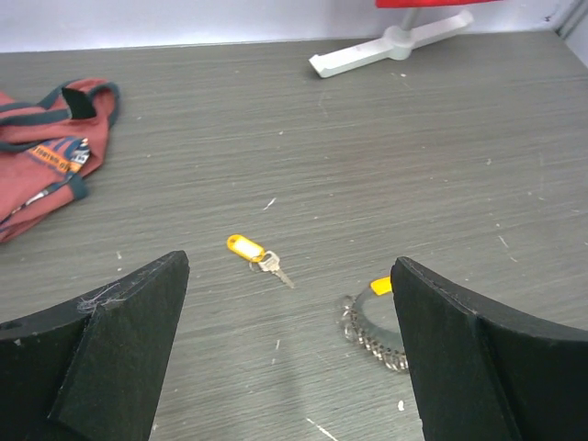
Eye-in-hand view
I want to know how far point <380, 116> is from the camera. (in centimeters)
Around 56.0 cm
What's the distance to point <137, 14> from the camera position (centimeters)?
Around 54.9 cm
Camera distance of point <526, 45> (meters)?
Around 0.705 m
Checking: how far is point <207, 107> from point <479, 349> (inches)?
Around 20.4 in
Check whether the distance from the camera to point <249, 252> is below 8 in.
No
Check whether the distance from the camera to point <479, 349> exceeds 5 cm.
Yes
